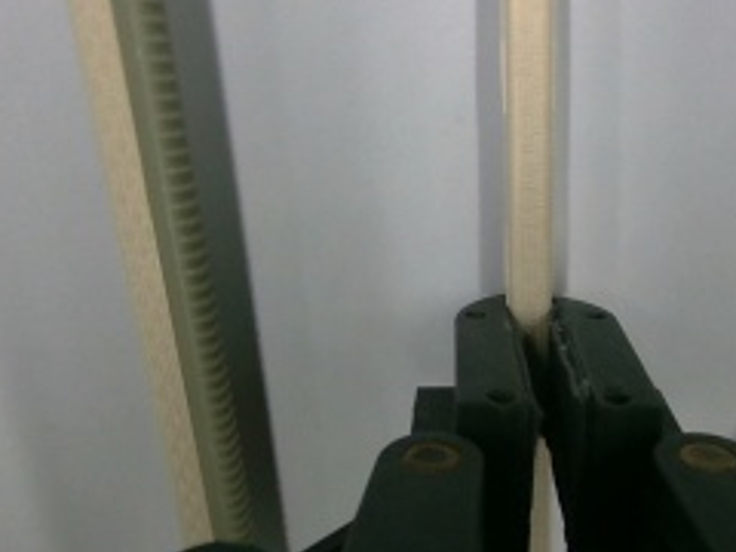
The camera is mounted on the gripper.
distance camera point 210,167
(Unit: meters) A rough figure will do. Answer in a sentence. The estimated depth of point 210,167 from the camera is 0.11 m.
Point 639,397 is less than 0.13 m from camera, true? Write 1 for yes and 0 for no. 1
what is distance between point 210,167 and point 458,105
(Unit: meters) A rough figure will do. Answer in a sentence. Point 458,105 lies at a distance from point 210,167 of about 0.04 m.
I want to know how far point 360,10 is from the camera. (Unit: meters) A rough figure will do. Answer in a sentence. From the look of it, point 360,10 is 0.10 m from the camera.
What distance is point 621,219 from the camera at in meters? A rough figure will do. Answer in a sentence. The range from the camera to point 621,219 is 0.10 m.
